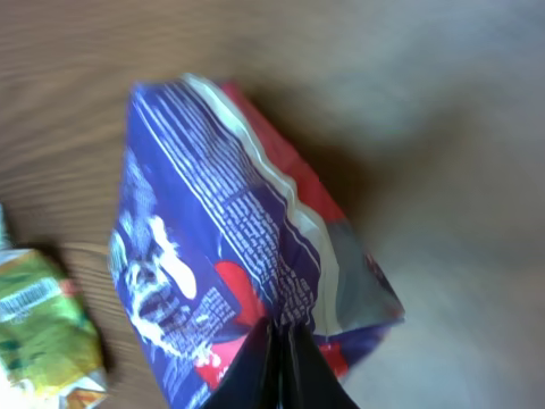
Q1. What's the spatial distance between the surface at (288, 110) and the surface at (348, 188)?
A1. 49 mm.

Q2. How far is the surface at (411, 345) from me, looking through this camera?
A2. 195 mm.

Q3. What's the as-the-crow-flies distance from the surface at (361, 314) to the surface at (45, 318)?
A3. 267 mm.

